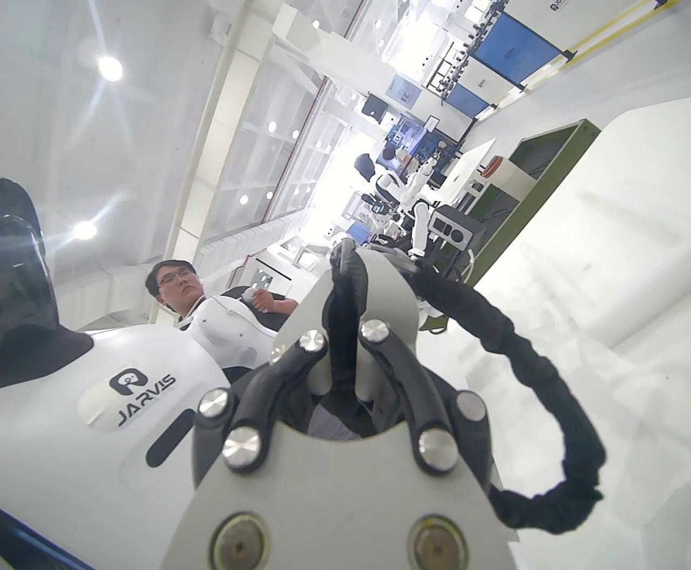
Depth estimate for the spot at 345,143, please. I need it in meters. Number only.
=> 6.219
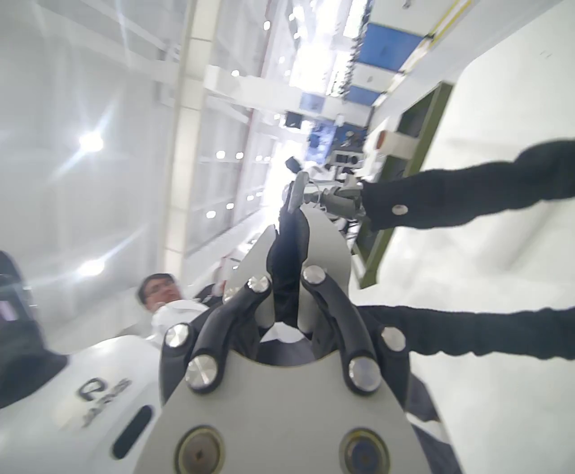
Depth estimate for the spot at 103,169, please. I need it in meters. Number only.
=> 3.208
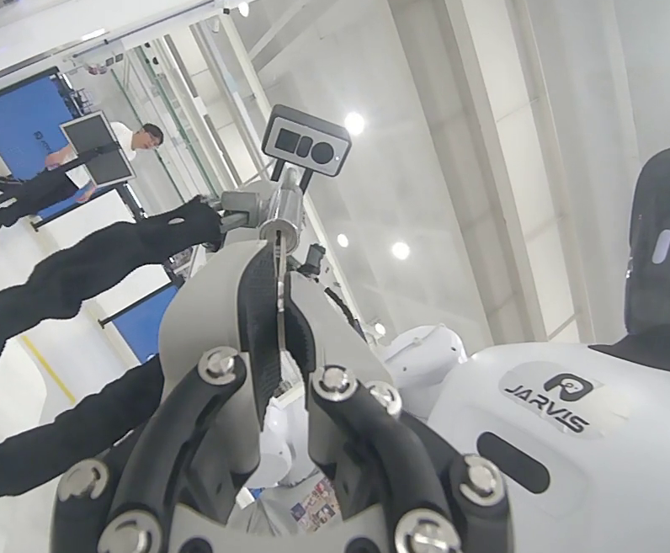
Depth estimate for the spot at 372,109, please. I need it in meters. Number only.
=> 4.915
